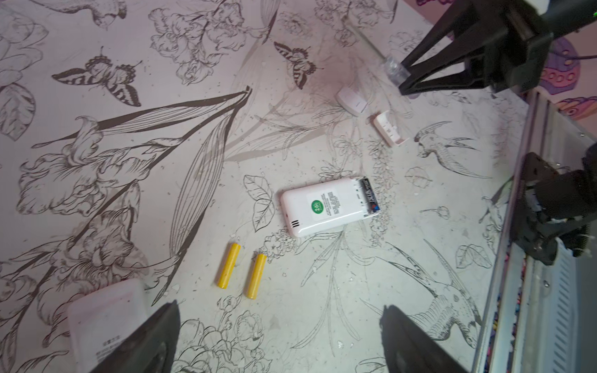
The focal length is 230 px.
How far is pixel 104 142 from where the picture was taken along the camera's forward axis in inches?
9.54

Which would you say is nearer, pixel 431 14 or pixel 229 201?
pixel 229 201

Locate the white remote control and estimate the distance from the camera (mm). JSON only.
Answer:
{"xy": [327, 207], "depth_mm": 288}

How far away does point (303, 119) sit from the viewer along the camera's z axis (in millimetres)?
345

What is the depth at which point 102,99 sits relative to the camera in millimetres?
257

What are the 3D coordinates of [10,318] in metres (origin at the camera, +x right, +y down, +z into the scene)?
(-0.239, 0.103, 0.175)

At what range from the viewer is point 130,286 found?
198 mm

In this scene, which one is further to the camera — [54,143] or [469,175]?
[469,175]

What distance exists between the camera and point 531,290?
370 millimetres

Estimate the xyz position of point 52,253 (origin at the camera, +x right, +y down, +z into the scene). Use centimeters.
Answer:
(-22.7, 5.8, 19.8)

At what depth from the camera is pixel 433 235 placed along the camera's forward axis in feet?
1.147

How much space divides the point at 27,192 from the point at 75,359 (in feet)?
0.504

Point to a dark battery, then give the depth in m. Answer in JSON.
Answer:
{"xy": [369, 198], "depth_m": 0.318}

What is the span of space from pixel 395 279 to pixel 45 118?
17.26 inches

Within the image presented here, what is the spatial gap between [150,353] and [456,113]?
1.815 feet

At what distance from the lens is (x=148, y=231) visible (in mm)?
230

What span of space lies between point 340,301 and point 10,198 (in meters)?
0.346

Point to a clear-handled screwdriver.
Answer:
(393, 66)

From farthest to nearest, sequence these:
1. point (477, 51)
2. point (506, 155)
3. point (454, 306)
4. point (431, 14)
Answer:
point (431, 14)
point (506, 155)
point (454, 306)
point (477, 51)

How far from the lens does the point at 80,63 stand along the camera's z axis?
263 mm
